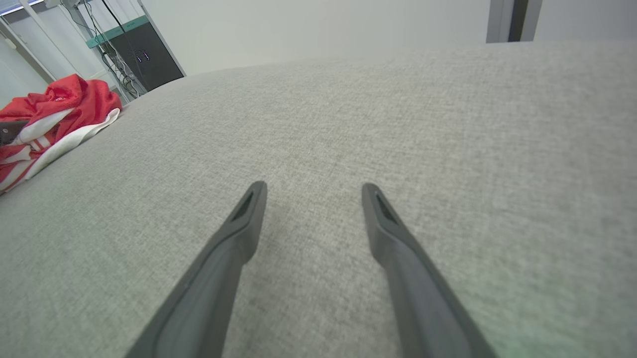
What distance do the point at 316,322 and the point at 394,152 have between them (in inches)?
3.09

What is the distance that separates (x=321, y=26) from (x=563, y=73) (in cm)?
52.1

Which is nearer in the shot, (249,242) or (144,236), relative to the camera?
(249,242)

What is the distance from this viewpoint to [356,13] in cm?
49.1

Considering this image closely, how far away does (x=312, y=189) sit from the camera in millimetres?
113

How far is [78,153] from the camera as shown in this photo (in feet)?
0.816

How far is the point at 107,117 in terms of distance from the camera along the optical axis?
317mm

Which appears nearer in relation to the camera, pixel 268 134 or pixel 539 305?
pixel 539 305

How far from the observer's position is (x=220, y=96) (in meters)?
0.244

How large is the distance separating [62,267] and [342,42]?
582mm

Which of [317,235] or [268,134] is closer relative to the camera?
[317,235]

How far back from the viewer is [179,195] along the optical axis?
13.8 centimetres

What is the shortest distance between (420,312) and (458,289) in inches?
0.70

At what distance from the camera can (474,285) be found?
69 mm

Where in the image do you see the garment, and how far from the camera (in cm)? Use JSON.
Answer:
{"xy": [55, 120], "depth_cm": 27.7}

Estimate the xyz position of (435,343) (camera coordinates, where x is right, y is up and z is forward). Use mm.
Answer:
(26, -38, 54)

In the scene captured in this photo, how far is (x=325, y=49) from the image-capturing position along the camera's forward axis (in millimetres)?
578

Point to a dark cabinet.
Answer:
(134, 55)

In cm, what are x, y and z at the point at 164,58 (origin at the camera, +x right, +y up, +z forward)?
(-102.6, 78.9, 161.0)
